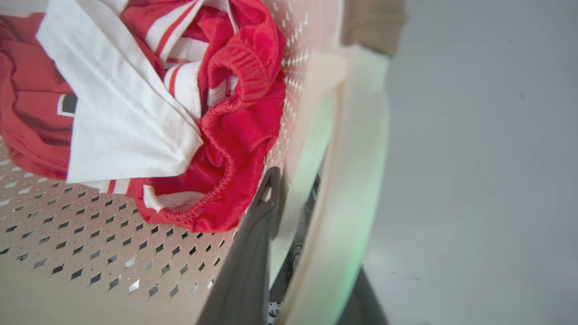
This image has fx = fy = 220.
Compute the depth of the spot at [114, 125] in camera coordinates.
14.8 centimeters
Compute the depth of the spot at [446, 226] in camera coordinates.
46.9 centimeters
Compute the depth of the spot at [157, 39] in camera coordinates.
15.7 centimeters
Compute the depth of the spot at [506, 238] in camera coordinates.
47.5 centimeters
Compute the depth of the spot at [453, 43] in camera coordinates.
33.9 centimeters
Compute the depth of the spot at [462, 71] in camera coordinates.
35.6 centimeters
